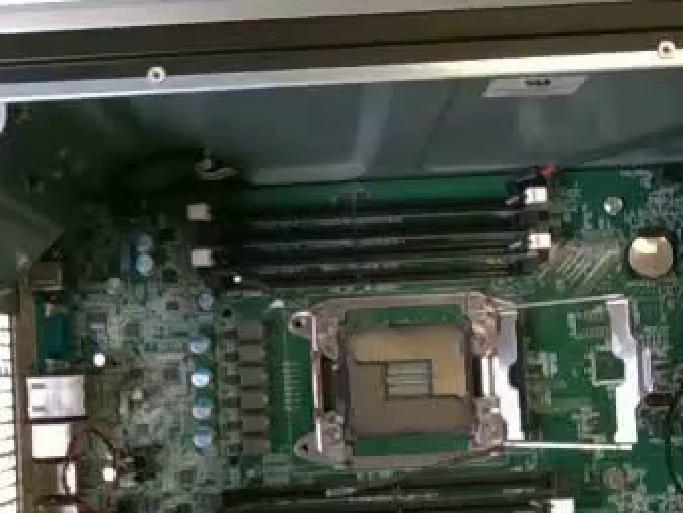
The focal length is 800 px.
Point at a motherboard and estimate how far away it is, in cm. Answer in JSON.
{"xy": [373, 396], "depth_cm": 35.6}
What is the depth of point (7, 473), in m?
0.313
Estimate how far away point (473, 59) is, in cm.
21.3
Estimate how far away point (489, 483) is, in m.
0.353
